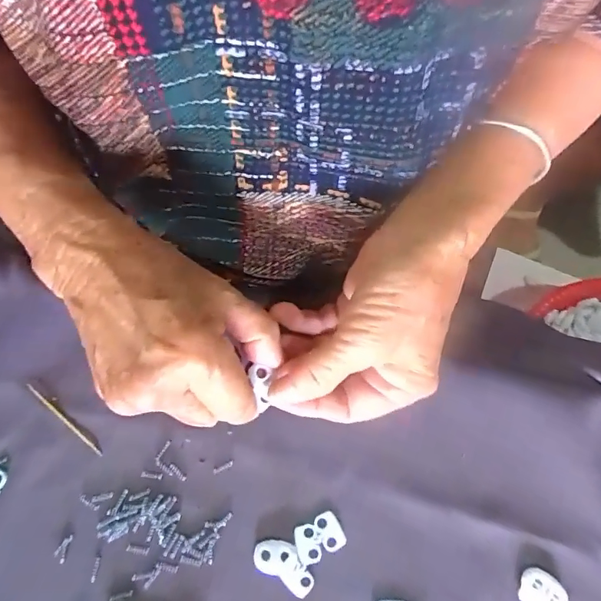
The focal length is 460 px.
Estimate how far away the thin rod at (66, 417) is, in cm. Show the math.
Opposite edges: (28, 383), (102, 452)
Real size ≈ 5.8 cm
Size in pixels = √((102 − 28)² + (452 − 383)²) = 101 px
Depth = focal length × real size ÷ size in pixels = 460 × 5.8 ÷ 101 = 26.4 cm
